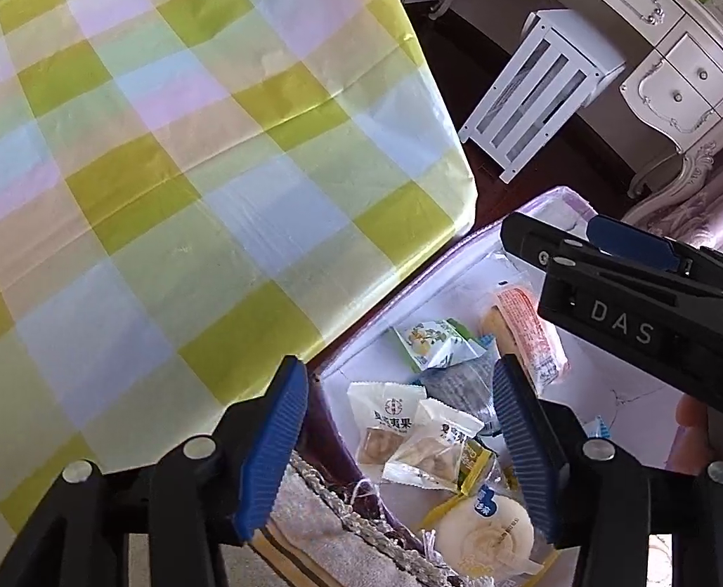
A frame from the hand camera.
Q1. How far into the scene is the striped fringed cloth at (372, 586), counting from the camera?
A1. The striped fringed cloth at (372, 586) sits 13.3 centimeters from the camera.

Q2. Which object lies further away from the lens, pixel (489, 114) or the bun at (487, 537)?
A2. Depth comparison of pixel (489, 114) and the bun at (487, 537): the farther is pixel (489, 114).

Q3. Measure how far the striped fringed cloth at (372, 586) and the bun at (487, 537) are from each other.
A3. The distance separating the striped fringed cloth at (372, 586) and the bun at (487, 537) is roughly 15.3 centimeters.

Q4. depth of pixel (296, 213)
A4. The camera is separated from pixel (296, 213) by 21.8 centimeters.

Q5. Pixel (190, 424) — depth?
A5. The camera's distance to pixel (190, 424) comes out to 16.0 centimeters.

